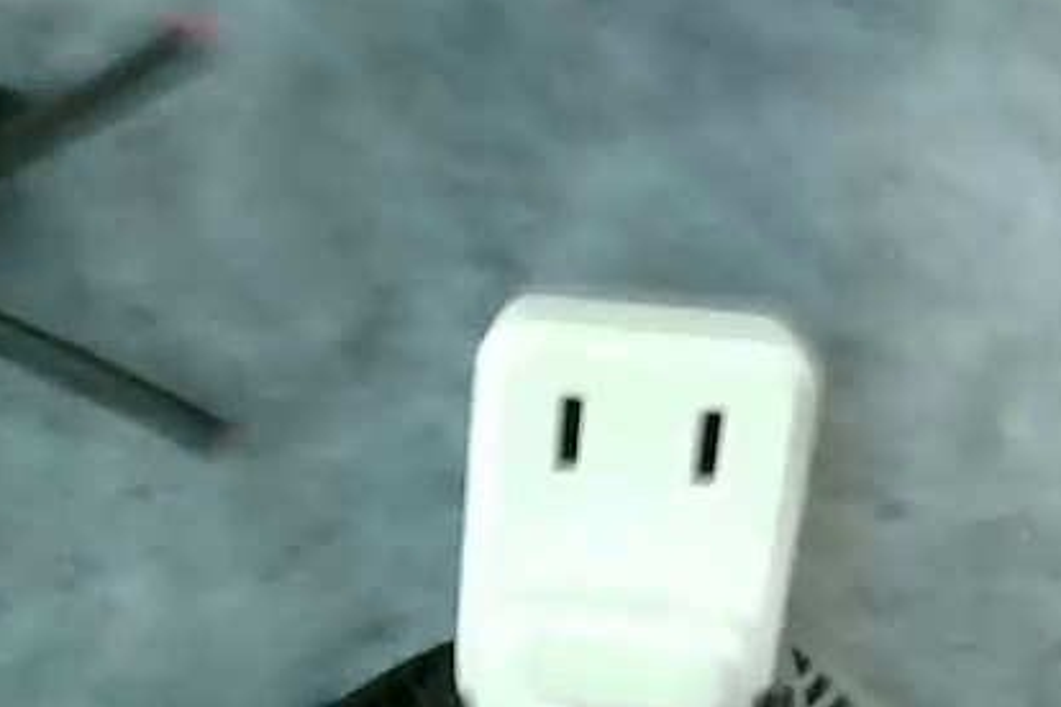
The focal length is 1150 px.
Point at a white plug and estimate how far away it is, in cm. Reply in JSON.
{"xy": [639, 452], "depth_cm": 10.1}
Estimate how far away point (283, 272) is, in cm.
11.6
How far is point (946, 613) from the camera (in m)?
0.12
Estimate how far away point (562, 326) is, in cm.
9.9
